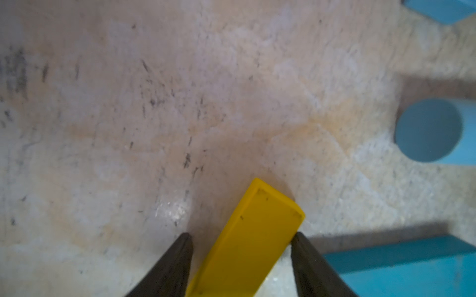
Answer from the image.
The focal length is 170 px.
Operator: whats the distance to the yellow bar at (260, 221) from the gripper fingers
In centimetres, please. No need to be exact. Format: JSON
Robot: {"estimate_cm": 2}
